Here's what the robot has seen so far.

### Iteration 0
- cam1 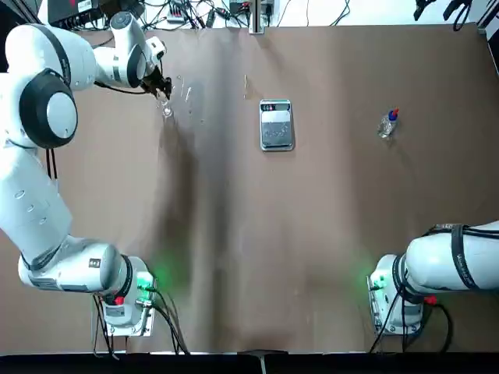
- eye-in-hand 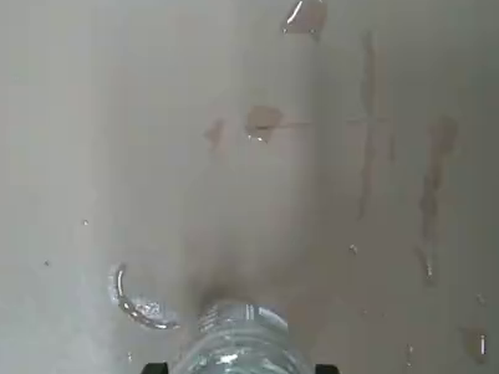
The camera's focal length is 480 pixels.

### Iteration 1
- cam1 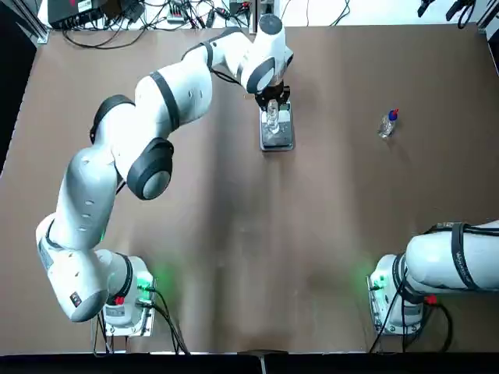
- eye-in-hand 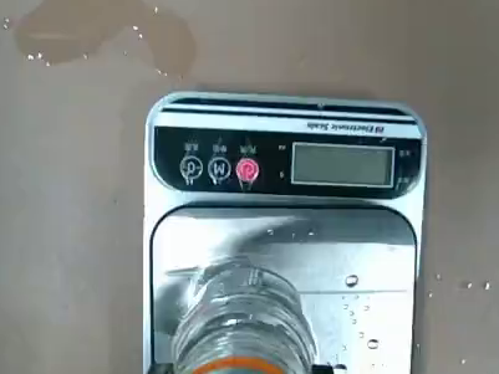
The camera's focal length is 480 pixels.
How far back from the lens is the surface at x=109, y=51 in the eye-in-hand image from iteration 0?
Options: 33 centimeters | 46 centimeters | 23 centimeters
23 centimeters
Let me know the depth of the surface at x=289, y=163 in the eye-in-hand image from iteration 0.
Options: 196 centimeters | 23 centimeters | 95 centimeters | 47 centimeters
23 centimeters
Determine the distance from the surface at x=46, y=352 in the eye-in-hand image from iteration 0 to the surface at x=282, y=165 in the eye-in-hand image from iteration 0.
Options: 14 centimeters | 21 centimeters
14 centimeters
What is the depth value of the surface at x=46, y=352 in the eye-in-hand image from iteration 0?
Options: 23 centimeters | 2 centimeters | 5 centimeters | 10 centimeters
23 centimeters
